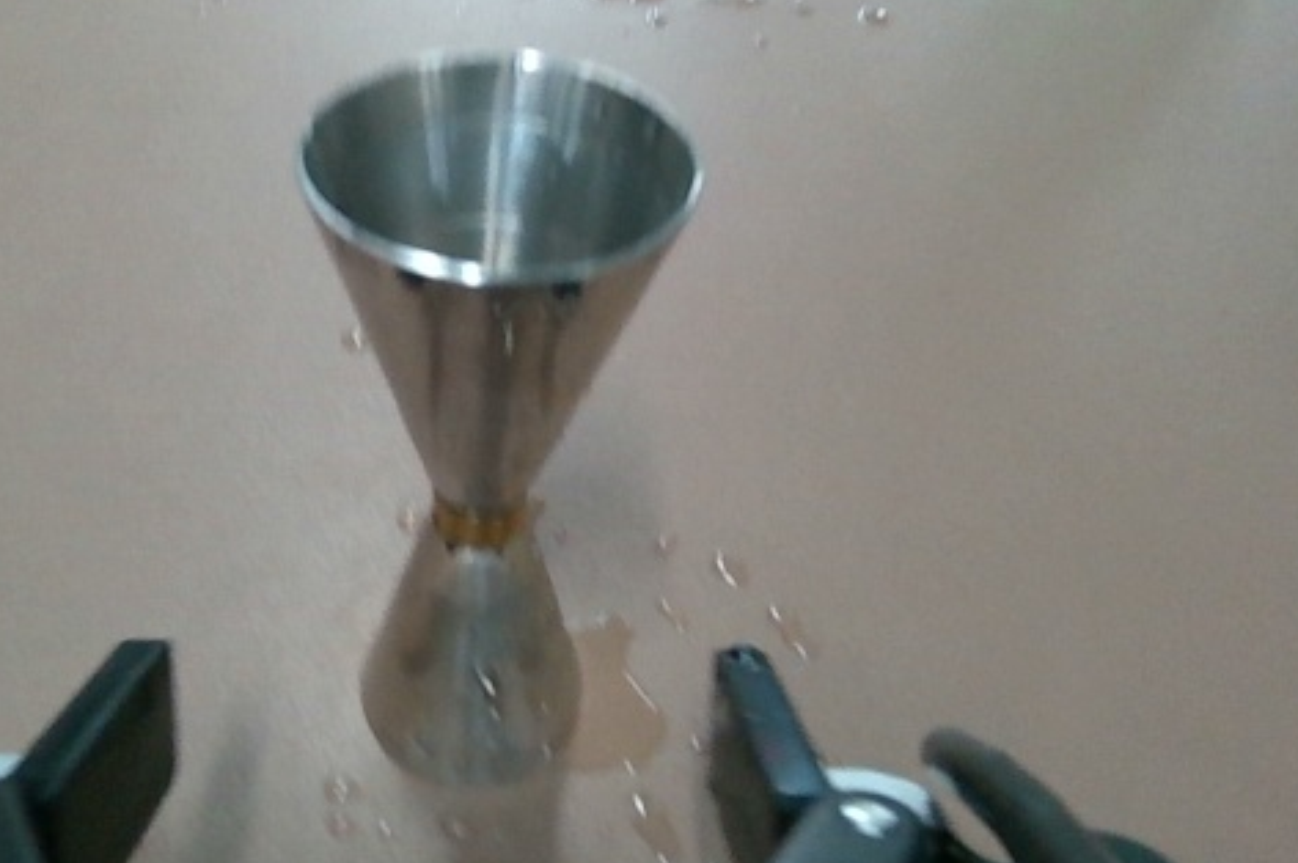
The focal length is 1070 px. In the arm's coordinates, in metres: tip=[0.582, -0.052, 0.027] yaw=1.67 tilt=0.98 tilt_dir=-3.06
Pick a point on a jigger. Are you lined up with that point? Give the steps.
Jigger: pixel (504, 196)
Where the gripper would land if lowered vertically: (441, 714)
Gap right in the picture ≈ 0.009 m
Gap up in the picture ≈ 0.035 m
Picture right, in the arm's axes = (cos(yaw), sin(yaw)) = (cos(1.67), sin(1.67)) = (-0.099, 0.995)
Picture up, in the arm's axes = (-sin(yaw), cos(yaw)) = (-0.995, -0.099)
Move = gap right * picture right + gap up * picture up = 0.009 * (-0.099, 0.995) + 0.035 * (-0.995, -0.099) = (-0.036, 0.005) m
Goal = tip + move = (0.582, -0.052) + (-0.036, 0.005) = (0.546, -0.047) m
Length of the move = sqrt((-0.036)^2 + 0.005^2) = 0.036 m
Lined up (within 0.02 m)? 0.036 >= 0.02, so no
